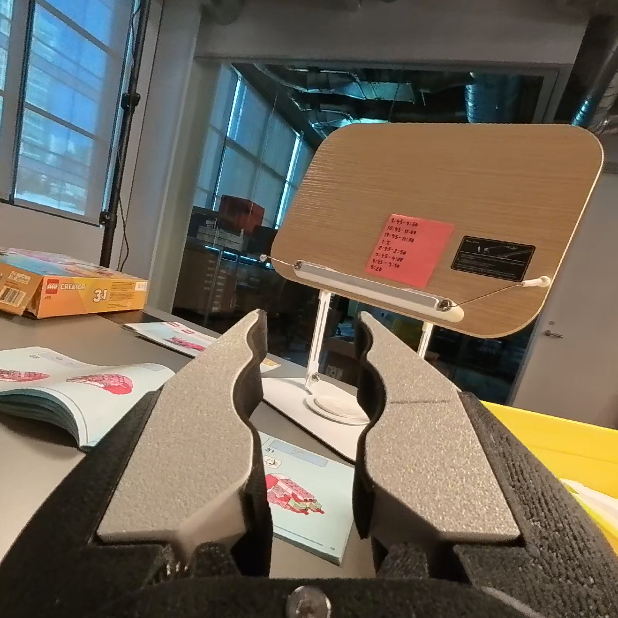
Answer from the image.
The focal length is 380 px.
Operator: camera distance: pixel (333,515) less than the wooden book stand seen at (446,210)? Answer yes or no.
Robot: yes
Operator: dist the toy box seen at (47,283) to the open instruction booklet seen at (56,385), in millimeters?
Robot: 300 mm
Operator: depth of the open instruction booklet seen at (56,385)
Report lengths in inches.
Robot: 11.0 in
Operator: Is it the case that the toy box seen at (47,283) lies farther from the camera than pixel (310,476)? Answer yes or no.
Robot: yes
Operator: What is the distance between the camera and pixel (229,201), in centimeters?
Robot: 438.7 cm
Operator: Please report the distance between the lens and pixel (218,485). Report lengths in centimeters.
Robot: 6.8 cm
